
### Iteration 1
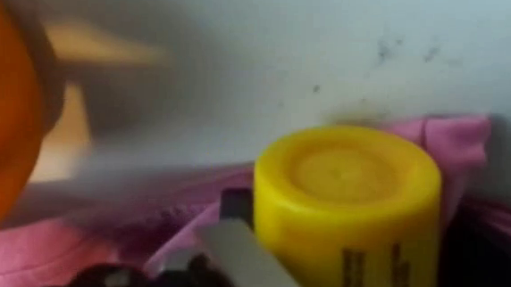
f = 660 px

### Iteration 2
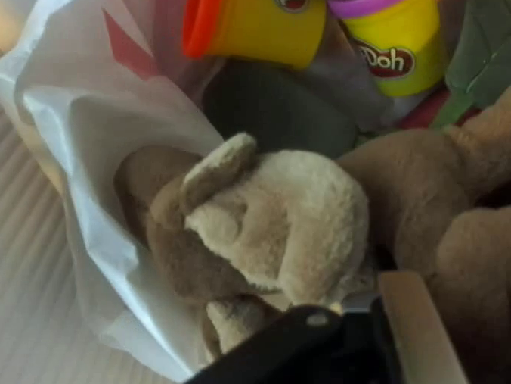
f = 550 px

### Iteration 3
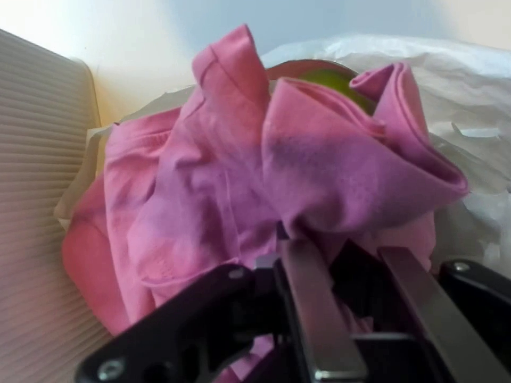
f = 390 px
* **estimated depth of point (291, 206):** 12.5 cm.
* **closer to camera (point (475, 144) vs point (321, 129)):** Point (321, 129).
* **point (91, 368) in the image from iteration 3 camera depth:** 7.6 cm.
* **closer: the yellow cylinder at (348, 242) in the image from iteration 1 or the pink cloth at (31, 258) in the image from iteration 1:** The yellow cylinder.
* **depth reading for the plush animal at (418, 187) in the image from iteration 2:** 14.5 cm.
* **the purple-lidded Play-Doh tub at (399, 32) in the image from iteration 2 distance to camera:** 24.2 cm.
